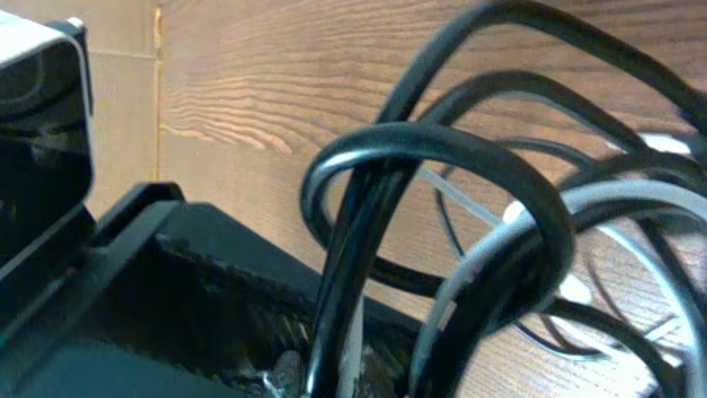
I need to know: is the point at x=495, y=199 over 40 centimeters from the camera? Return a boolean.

False

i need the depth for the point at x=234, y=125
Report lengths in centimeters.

61.1 centimeters or so.

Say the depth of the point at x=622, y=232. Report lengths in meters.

The camera is 0.235 meters from the point at x=622, y=232.

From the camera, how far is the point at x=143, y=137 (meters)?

Close to 0.895 meters.

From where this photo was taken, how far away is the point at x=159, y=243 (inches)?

I'd say 5.2 inches.

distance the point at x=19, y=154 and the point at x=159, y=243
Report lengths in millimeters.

43 millimeters

